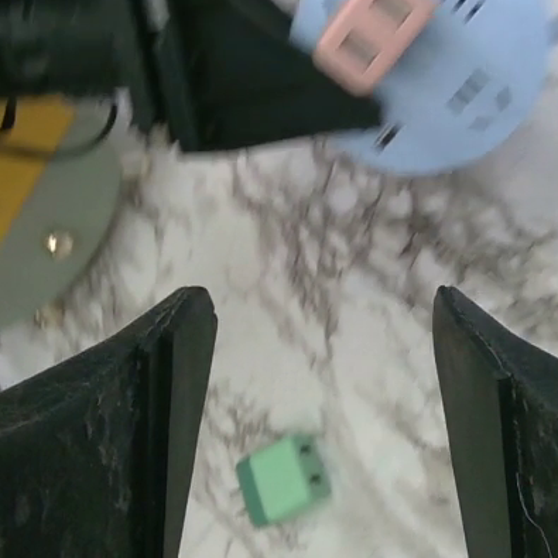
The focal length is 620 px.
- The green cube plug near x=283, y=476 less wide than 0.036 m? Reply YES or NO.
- NO
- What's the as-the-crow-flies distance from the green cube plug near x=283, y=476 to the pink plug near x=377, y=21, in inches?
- 10.5 in
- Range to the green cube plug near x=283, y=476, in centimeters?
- 35.6 cm
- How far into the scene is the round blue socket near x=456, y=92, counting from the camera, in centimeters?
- 25.8 cm
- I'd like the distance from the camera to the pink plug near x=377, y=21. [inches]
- 8.1 in
